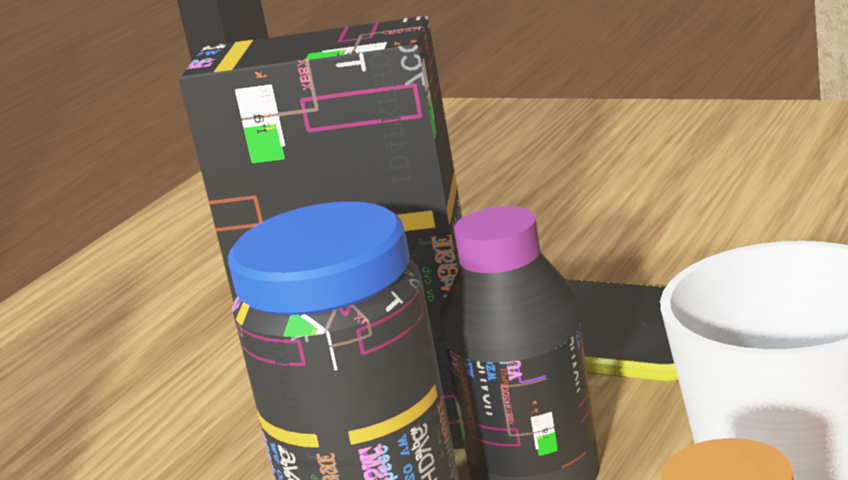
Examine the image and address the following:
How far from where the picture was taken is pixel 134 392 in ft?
2.249

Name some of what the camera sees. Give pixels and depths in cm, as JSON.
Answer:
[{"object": "bottle", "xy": [517, 355], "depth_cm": 51.6}]

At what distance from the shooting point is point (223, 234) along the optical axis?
0.559 metres

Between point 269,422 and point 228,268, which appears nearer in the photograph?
point 269,422

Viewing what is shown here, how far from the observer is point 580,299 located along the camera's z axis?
0.677m

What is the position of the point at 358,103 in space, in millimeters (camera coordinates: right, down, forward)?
(-24, -51, 532)

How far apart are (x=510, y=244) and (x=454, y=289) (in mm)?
31

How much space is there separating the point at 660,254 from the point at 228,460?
24.8 cm

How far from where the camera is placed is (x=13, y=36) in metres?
4.490

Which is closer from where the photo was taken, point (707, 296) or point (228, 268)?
point (707, 296)

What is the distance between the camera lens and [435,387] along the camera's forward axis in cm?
48.2

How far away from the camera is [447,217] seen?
0.547 m

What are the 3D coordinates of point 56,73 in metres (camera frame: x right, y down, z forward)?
(-1.018, -0.461, 3.977)

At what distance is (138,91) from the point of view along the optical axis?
366.8cm

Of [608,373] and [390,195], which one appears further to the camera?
[608,373]

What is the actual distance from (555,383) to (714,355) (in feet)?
0.333

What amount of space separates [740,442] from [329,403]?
0.516 ft

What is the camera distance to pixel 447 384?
57.8 centimetres
